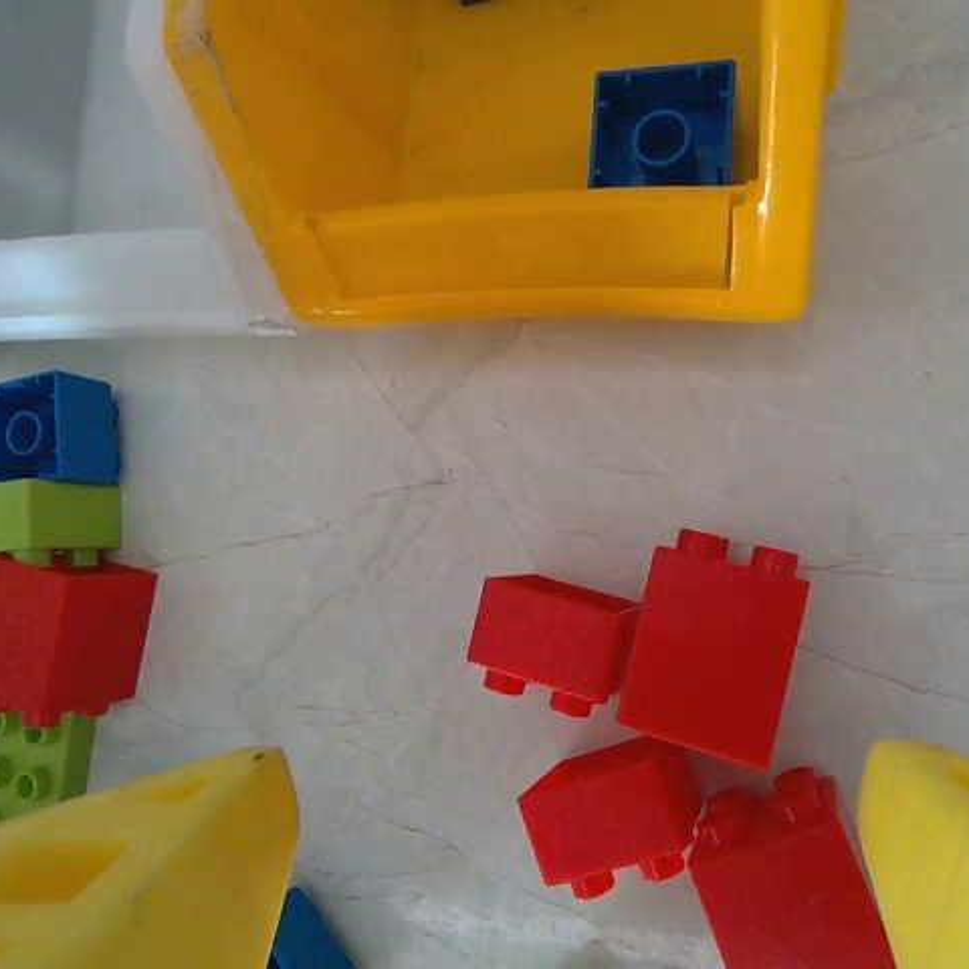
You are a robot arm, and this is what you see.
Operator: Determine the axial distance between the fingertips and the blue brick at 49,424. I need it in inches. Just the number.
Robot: 6
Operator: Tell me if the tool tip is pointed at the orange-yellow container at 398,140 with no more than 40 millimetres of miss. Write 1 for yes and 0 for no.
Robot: 0
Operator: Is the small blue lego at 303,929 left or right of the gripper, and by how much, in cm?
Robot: 7 left
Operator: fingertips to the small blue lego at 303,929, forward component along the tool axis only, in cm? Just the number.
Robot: 6
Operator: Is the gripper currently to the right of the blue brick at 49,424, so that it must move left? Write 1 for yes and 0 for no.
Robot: 1
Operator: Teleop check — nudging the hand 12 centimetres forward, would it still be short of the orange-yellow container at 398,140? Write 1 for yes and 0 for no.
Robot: 1
